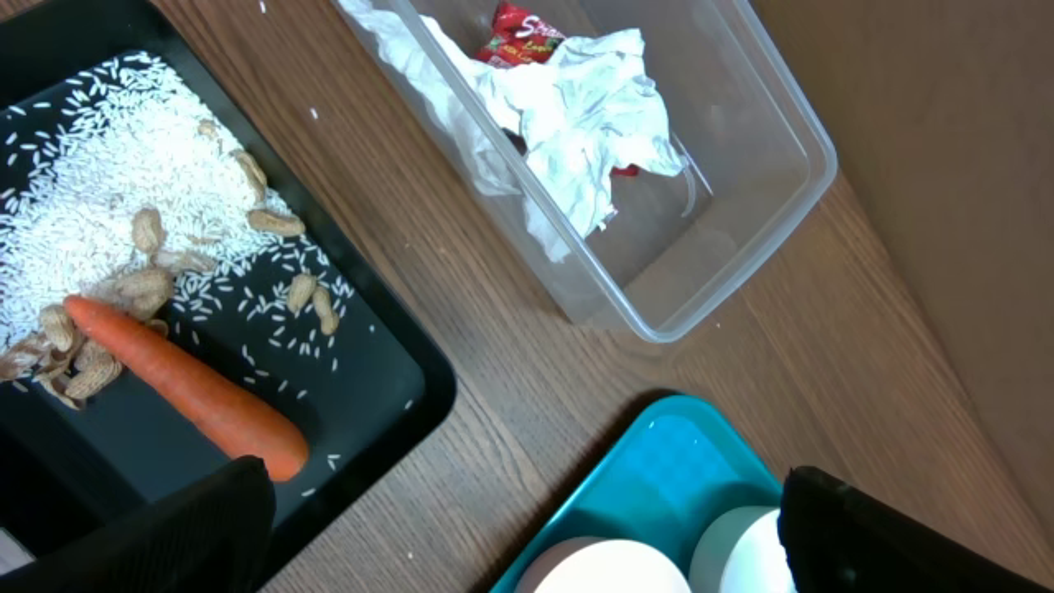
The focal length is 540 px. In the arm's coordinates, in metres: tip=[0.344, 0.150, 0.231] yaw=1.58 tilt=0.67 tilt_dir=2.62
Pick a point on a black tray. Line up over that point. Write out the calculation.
Black tray: at (93, 462)
Where the gripper would land: (375, 396)
Offset right in the image ≈ -0.135 m
Offset up in the image ≈ -0.031 m
Image right, in the arm's axes = (cos(yaw), sin(yaw)) = (cos(1.58), sin(1.58)) = (-0.009, 1.000)
Image up, in the arm's axes = (-sin(yaw), cos(yaw)) = (-1.000, -0.009)
Move = offset right × image right + offset up × image up = -0.135 × (-0.009, 1.000) + (-0.031) × (-1.000, -0.009) = (0.032, -0.135) m
New position = tip + move = (0.344, 0.150) + (0.032, -0.135) = (0.376, 0.015) m
Distance to move = √(0.032² + (-0.135)²) = 0.139 m
Lined up to begin with (within 0.02 m)? 0.139 ≥ 0.02, so no
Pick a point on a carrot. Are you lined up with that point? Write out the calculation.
Carrot: at (239, 422)
Where the gripper would land: (375, 396)
Offset right in the image ≈ -0.068 m
Offset up in the image ≈ -0.010 m
Image right, in the arm's axes = (cos(yaw), sin(yaw)) = (cos(1.58), sin(1.58)) = (-0.009, 1.000)
Image up, in the arm's axes = (-sin(yaw), cos(yaw)) = (-1.000, -0.009)
Move = offset right × image right + offset up × image up = -0.068 × (-0.009, 1.000) + (-0.010) × (-1.000, -0.009) = (0.011, -0.068) m
New position = tip + move = (0.344, 0.150) + (0.011, -0.068) = (0.355, 0.082) m
Distance to move = √(0.011² + (-0.068)²) = 0.069 m
Lined up (within 0.02 m)? 0.069 ≥ 0.02, so no
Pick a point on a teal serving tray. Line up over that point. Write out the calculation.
Teal serving tray: at (679, 471)
Where the gripper would land: (375, 396)
Offset right in the image ≈ 0.214 m
Offset up in the image ≈ -0.057 m
Image right, in the arm's axes = (cos(yaw), sin(yaw)) = (cos(1.58), sin(1.58)) = (-0.009, 1.000)
Image up, in the arm's axes = (-sin(yaw), cos(yaw)) = (-1.000, -0.009)
Move = offset right × image right + offset up × image up = 0.214 × (-0.009, 1.000) + (-0.057) × (-1.000, -0.009) = (0.055, 0.215) m
New position = tip + move = (0.344, 0.150) + (0.055, 0.215) = (0.399, 0.365) m
Distance to move = √(0.055² + 0.215²) = 0.222 m
Lined up to begin with (within 0.02 m)? 0.222 ≥ 0.02, so no
